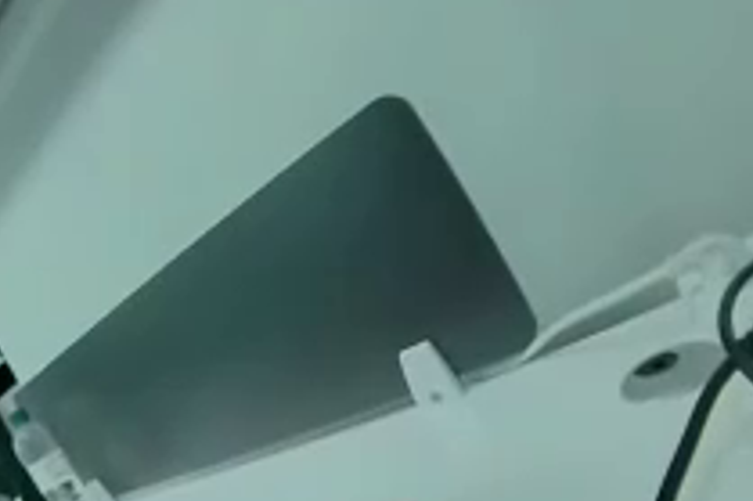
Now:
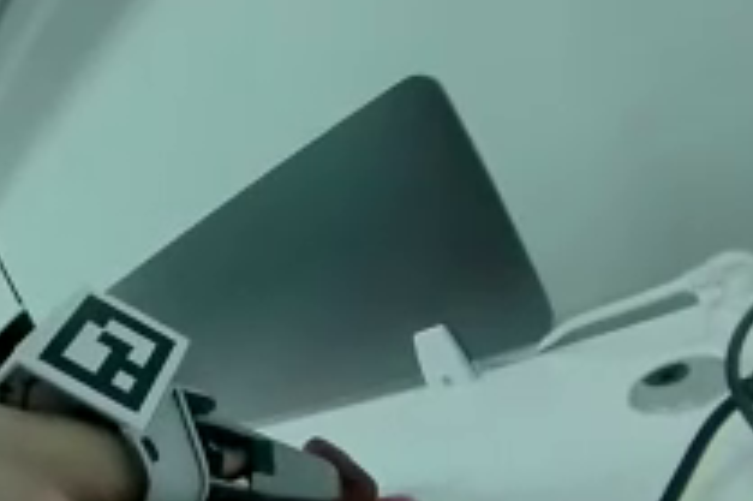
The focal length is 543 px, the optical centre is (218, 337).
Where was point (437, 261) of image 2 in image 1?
[418, 277]
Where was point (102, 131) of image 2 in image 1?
[78, 178]
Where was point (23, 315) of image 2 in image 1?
[3, 367]
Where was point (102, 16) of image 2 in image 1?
[76, 64]
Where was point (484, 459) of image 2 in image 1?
[482, 465]
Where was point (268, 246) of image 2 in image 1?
[249, 275]
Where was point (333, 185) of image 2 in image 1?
[310, 209]
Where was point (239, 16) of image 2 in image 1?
[210, 58]
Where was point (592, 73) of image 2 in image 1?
[555, 92]
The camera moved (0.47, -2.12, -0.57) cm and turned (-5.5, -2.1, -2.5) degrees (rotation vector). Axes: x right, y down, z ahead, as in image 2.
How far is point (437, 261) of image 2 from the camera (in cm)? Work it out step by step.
In image 1: (418, 277)
Lens distortion: too large to triangulate
Estimated depth ≈ 44.0 cm
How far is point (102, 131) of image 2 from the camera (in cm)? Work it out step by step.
In image 1: (78, 178)
Lens distortion: too large to triangulate
Estimated depth ≈ 102.9 cm
